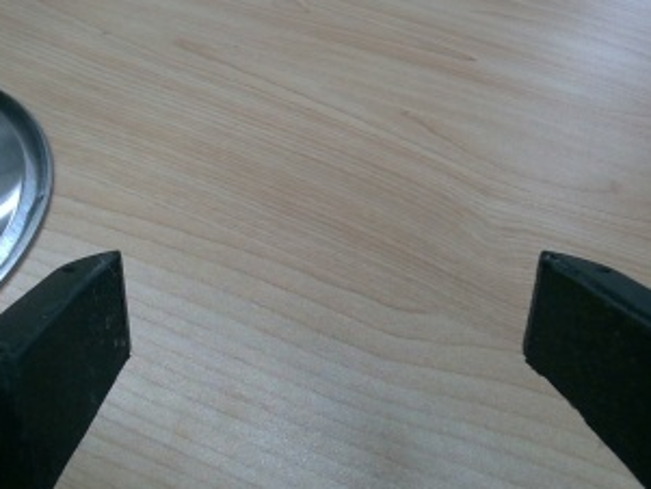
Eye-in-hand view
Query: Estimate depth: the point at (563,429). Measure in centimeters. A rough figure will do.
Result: 15 centimeters
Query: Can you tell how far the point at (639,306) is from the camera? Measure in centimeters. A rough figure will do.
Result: 7 centimeters
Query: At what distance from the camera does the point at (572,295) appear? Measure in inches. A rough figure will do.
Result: 3 inches
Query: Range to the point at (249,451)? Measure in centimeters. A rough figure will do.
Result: 13 centimeters
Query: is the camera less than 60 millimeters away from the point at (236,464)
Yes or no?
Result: no
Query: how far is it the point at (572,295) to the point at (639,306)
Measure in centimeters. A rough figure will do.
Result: 1 centimeter
